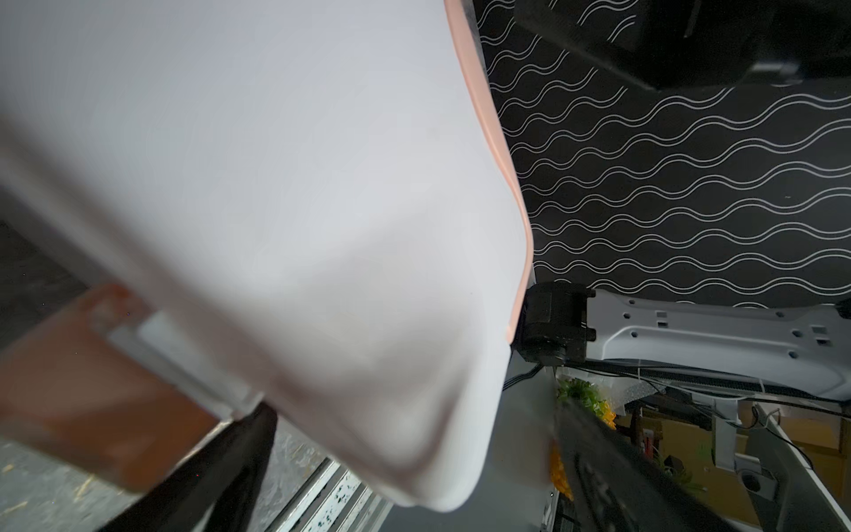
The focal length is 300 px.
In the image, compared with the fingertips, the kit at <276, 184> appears higher.
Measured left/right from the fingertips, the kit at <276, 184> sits 28 mm left.
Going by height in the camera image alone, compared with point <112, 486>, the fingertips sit higher.
